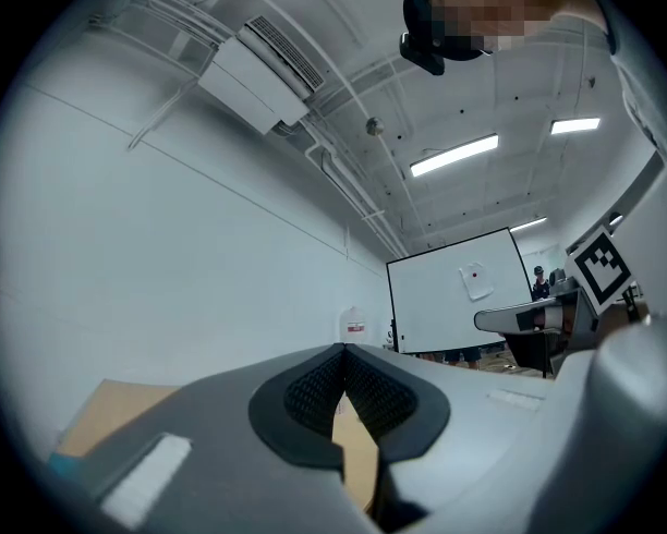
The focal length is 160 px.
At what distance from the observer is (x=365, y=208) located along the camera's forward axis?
2.240 metres

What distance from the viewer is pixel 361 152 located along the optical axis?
214.5 centimetres

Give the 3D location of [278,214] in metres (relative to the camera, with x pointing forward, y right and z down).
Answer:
(1.452, -0.511, -0.490)

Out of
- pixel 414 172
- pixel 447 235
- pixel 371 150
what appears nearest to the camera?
pixel 414 172

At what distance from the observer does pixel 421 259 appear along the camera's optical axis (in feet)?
4.412

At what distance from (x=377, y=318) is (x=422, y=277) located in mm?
1565

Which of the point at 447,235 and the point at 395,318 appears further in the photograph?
the point at 447,235

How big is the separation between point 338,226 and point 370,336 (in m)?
1.689

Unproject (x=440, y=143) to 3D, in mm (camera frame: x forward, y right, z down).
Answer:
(1837, 1586, -1867)

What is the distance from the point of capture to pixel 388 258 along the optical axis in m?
3.999

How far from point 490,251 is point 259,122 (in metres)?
2.229

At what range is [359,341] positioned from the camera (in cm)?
164.9

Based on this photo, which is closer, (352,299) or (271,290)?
(271,290)

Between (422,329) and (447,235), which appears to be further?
(447,235)

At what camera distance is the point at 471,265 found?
3.473 ft

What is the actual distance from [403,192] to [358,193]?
1.539 meters

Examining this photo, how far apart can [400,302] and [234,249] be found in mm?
1386

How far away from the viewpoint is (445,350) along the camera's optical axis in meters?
1.023

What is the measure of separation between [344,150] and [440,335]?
7.109 ft

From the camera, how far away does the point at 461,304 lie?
3.418 ft

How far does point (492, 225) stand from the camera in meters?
3.419

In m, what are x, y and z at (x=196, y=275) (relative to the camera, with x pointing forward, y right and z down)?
(0.811, -0.800, 0.047)

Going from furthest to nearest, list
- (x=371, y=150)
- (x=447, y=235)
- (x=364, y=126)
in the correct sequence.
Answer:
(x=447, y=235), (x=371, y=150), (x=364, y=126)
